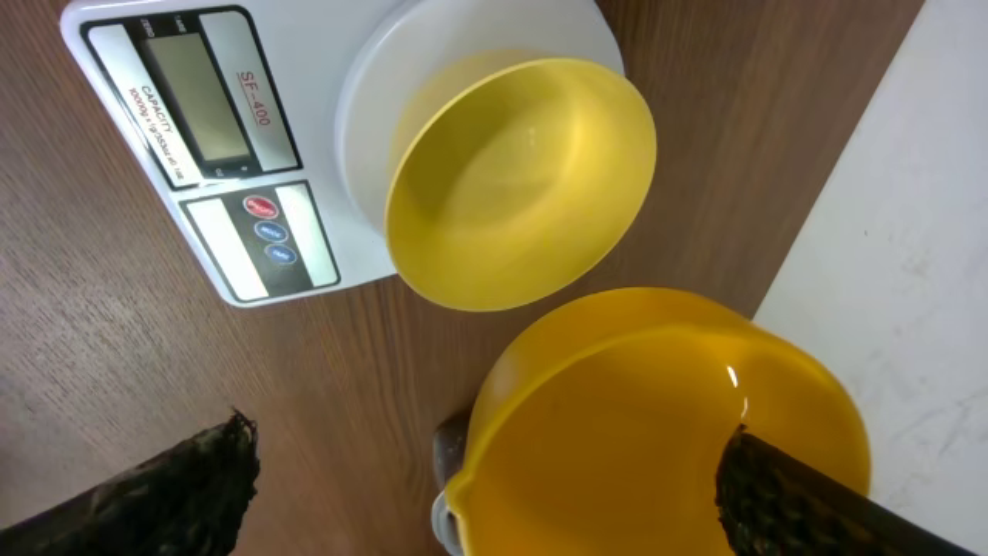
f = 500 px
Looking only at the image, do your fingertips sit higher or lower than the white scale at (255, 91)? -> lower
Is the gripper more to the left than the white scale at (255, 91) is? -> no
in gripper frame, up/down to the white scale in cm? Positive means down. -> -5.2
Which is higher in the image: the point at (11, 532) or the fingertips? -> the fingertips
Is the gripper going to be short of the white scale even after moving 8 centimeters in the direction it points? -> yes
